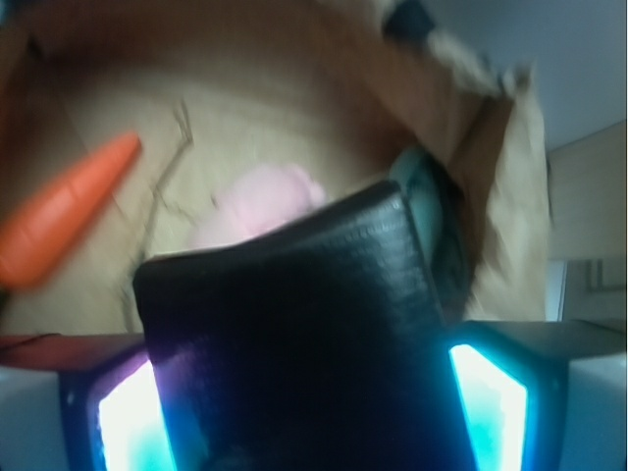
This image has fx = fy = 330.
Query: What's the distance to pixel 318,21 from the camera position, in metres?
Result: 0.151m.
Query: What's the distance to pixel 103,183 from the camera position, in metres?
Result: 0.160m.
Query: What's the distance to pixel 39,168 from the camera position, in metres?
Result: 0.162m.
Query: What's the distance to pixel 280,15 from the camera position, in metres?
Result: 0.153m.
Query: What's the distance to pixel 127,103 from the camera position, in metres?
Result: 0.173m.
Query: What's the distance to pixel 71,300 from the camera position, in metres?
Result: 0.160m.
